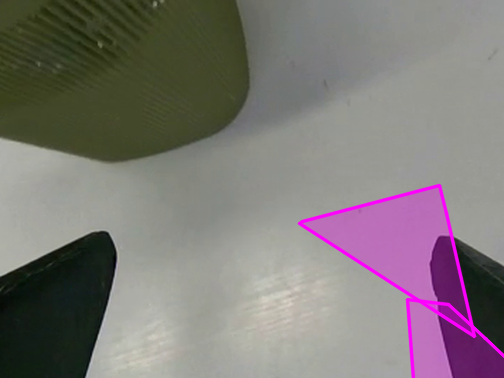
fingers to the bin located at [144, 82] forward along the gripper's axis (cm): 21
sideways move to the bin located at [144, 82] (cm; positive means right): -9
